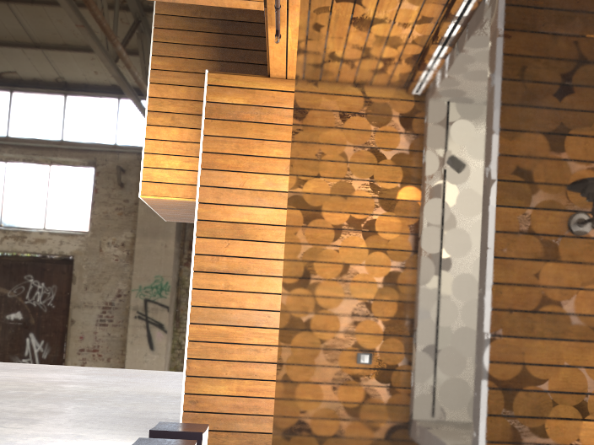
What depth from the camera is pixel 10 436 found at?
664cm

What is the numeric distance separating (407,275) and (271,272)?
177 inches

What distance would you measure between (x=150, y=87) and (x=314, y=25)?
19.9 feet

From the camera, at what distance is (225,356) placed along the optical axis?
5.72m

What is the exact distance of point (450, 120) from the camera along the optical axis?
1379 millimetres

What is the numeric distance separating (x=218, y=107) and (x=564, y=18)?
15.5 ft

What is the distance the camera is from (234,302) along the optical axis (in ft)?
19.0

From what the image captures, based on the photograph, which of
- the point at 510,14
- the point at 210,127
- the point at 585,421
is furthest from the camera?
the point at 210,127

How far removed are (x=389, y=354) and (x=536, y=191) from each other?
0.41m

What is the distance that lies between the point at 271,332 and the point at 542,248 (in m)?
4.52

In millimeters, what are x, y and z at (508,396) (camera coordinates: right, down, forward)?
(381, 313, 1310)

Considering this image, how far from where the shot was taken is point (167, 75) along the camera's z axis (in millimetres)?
7236

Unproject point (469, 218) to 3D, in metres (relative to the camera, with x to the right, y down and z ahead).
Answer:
(0.32, -0.01, 1.35)

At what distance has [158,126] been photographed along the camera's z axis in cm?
717

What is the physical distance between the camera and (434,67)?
4.57 ft

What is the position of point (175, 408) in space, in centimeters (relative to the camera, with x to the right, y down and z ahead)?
(-153, 234, 936)

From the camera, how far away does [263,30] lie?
7316mm

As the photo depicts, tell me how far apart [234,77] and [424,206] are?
4.85 m

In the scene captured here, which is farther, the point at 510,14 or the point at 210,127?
the point at 210,127

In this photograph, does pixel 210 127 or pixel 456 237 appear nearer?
pixel 456 237

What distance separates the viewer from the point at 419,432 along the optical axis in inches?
51.1

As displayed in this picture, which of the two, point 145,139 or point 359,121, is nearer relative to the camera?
point 359,121

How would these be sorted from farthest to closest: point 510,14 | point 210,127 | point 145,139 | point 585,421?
1. point 145,139
2. point 210,127
3. point 510,14
4. point 585,421
